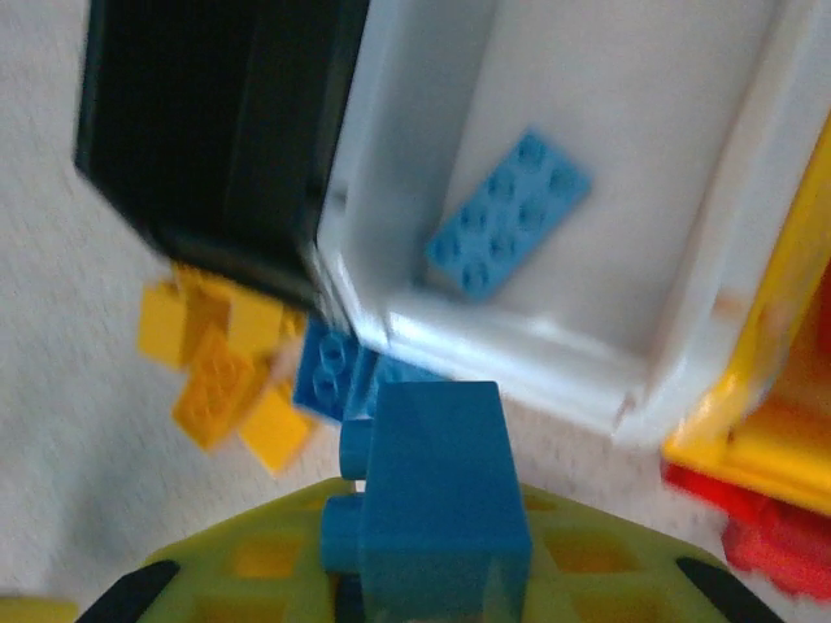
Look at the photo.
Side to side, the width of the blue lego at (535, 188) is about 1.3 inches.
Physically, the blue lego at (535, 188) is about 2.6 inches in length.
The blue lego at (535, 188) lies at roughly 7.7 inches from the camera.
In this image, the depth of the blue brick at (330, 351) is roughly 9.3 inches.
